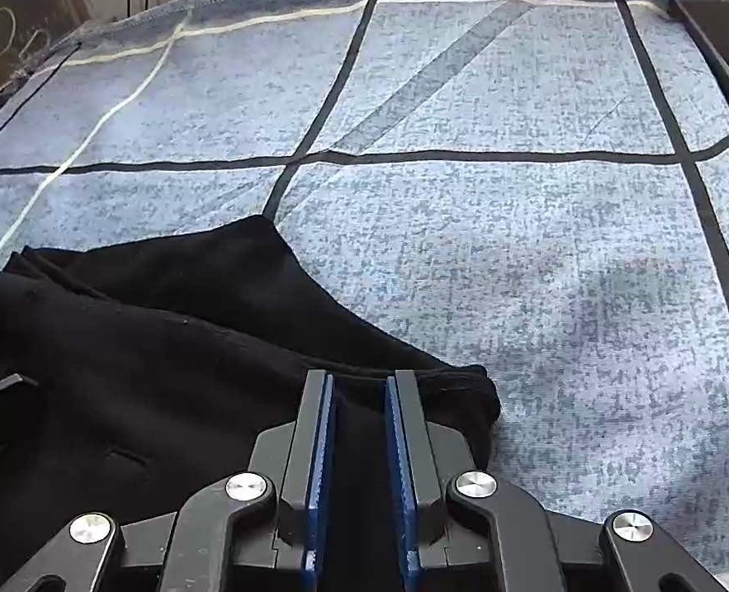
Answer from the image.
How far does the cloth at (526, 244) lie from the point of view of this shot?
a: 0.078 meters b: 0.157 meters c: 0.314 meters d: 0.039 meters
b: 0.157 meters

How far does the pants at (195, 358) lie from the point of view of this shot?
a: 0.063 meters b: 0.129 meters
b: 0.129 meters

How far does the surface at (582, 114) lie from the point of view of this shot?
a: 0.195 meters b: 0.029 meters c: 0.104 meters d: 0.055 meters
a: 0.195 meters

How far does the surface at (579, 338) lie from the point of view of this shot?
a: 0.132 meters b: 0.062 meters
a: 0.132 meters

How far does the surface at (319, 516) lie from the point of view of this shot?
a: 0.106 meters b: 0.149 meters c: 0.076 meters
c: 0.076 meters

